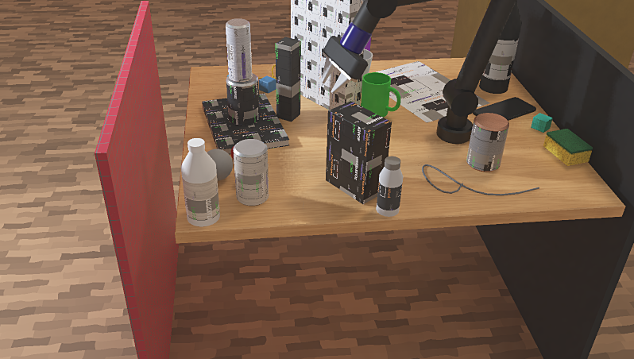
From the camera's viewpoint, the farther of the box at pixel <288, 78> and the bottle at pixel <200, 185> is the box.
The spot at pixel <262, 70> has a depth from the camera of 179 centimeters.
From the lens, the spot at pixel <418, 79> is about 176 centimeters away.
